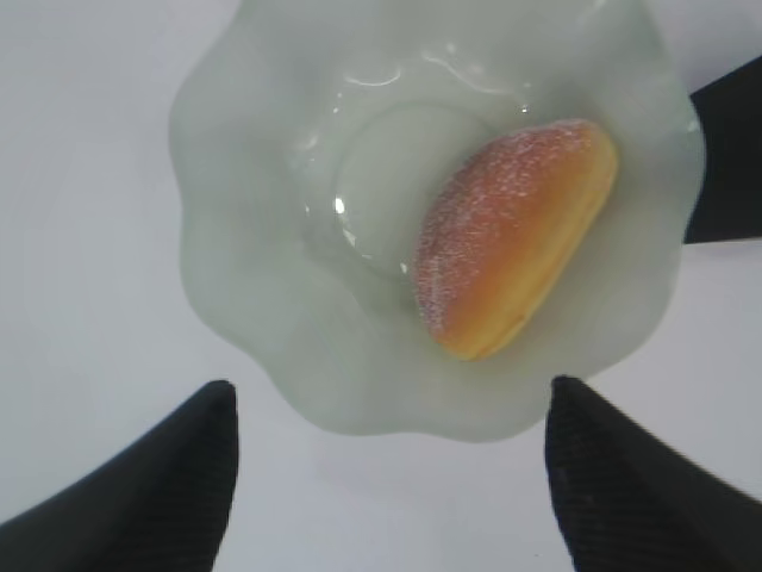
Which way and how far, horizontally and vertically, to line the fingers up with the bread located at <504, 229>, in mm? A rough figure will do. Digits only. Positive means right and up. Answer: 45, 4
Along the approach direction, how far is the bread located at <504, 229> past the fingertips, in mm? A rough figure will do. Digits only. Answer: 119
